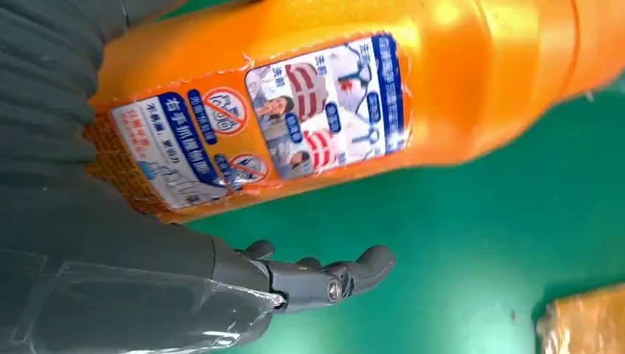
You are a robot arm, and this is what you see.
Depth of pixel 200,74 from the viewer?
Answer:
10.5 cm
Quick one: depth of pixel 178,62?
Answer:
10.6 cm
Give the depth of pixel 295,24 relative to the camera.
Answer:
10.6 cm
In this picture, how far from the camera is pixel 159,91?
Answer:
10.6 cm
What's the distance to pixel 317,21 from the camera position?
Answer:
10.6 cm
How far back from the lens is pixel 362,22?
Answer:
10.6 cm
